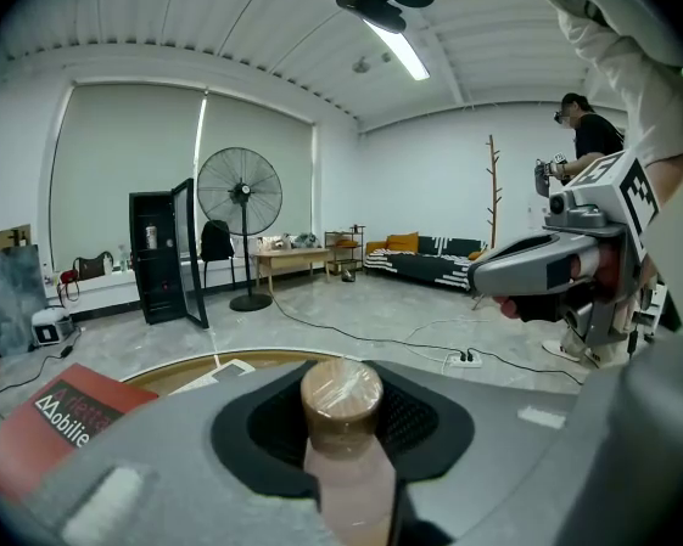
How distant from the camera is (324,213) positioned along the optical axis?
283.9 cm

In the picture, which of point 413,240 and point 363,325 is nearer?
point 363,325

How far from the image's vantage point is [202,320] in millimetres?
1080

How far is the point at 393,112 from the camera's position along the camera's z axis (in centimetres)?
252.7

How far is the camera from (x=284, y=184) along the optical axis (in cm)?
248.2

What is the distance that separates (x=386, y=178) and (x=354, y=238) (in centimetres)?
122.8

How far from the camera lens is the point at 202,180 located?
1.105 meters

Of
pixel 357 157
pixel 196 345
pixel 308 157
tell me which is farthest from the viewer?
pixel 357 157

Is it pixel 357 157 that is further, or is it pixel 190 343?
pixel 357 157

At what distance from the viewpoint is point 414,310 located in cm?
160.4

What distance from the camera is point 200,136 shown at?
59.97 inches

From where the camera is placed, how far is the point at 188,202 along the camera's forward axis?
2.964 ft

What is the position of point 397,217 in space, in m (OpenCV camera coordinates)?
(0.956, -0.955, 3.001)

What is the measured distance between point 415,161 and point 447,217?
1052 millimetres

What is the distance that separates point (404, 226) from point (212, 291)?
2951 millimetres

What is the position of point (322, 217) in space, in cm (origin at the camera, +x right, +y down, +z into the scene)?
(-30.5, -88.7, 282.0)

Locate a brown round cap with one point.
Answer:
(339, 392)

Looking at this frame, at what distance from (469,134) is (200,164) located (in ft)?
11.826
